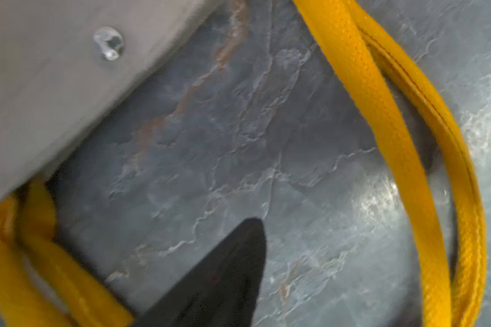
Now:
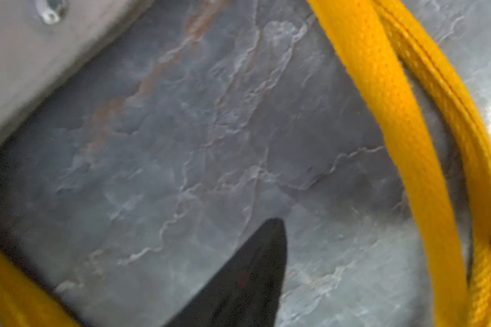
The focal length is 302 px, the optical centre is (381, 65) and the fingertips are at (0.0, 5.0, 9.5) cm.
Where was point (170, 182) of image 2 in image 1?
[201, 184]
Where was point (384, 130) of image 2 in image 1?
[374, 131]
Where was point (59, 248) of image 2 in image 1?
[110, 244]
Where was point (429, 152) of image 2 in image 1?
[410, 147]
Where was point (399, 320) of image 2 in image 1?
[396, 297]
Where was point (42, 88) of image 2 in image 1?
[102, 111]
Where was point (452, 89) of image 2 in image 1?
[426, 98]
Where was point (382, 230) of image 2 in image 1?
[377, 218]
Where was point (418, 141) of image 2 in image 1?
[400, 138]
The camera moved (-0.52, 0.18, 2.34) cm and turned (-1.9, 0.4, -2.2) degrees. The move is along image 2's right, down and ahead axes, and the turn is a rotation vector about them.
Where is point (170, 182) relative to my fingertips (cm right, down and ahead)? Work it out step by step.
In image 1: (201, 184)
Lens distortion: small
Without the rotation = (201, 184) rotated by (1.9, -0.4, 2.2) degrees = (196, 166)
Parallax in x = 196 − 170 = 26 px
Pixels from centre = 196 − 381 = -185 px
Depth = (focal length × move right − pixels from centre × move ahead) ÷ parallax = (302 × (-0.52) − (-185) × 2.34) ÷ 26 = (-157.04 − (-432.9)) ÷ 26 = 275.86 ÷ 26 = 10.6 cm
Right of the camera ≈ -7.5 cm
Down from the camera ≈ 3.8 cm
From the fingertips = (right, down, depth) − fingertips = (-7.5, 3.8, 10.6) − (0.0, 5.0, 9.5) = (-7.5, -1.2, 1.1) cm
Between the fingers? no
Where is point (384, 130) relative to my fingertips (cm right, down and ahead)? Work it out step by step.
In image 1: (374, 131)
Lens distortion: small, but non-square pixels can throw off triangulation
Depth by eye ≈ 9.3 cm
Right of the camera = (x − centre x) × depth ÷ focal length = (384 − 381) × 9.3 ÷ 302 = 0.1 cm
Down from the camera = (y − centre y) × depth ÷ focal length = (130 − 65) × 9.3 ÷ 302 = 2.0 cm
From the fingertips = (right, down, depth) − fingertips = (0.1, 2.0, 9.3) − (0.0, 5.0, 9.5) = (0.1, -3.0, -0.2) cm
Between the fingers? no
